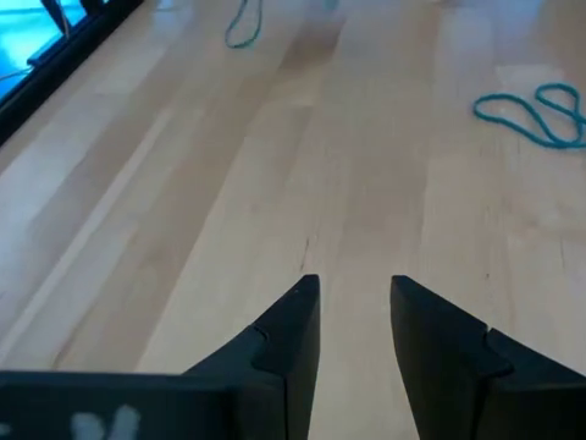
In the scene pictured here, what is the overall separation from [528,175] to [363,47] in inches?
7.95

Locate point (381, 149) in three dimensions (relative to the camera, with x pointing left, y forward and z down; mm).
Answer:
(-63, 279, -50)

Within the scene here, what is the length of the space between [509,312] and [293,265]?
11.6 cm

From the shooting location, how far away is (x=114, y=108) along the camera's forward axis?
381mm

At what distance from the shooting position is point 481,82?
1.002 feet

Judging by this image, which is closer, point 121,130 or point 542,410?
point 542,410

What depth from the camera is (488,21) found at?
0.359 metres

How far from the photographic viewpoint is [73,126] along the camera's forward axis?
373 mm

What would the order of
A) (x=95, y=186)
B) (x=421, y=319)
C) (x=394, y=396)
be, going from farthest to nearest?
(x=95, y=186)
(x=394, y=396)
(x=421, y=319)

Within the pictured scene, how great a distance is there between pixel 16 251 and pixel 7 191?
0.245ft

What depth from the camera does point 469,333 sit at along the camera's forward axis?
7.0 cm

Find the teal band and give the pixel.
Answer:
(537, 116)

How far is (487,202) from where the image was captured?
234 millimetres

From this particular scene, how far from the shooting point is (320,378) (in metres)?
0.188

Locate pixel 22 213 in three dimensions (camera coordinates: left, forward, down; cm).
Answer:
(20.7, 30.8, -0.5)

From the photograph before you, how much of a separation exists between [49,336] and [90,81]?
29.5cm

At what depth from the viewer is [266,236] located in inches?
9.81

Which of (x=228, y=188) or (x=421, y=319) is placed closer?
(x=421, y=319)
